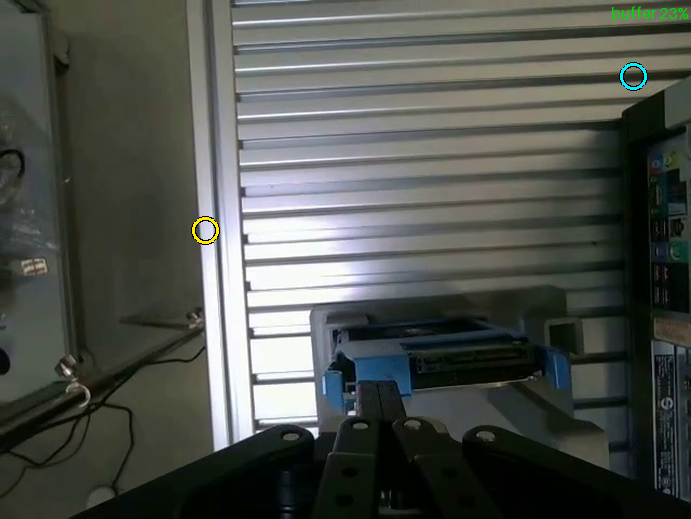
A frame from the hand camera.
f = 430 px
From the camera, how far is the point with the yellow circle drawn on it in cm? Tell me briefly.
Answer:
Close to 35.9 cm.
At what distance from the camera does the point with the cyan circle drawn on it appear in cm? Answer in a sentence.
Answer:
The depth is 35.5 cm.
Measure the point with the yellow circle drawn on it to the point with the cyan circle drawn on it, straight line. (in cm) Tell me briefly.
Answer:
Roughly 38.4 cm in a straight line.
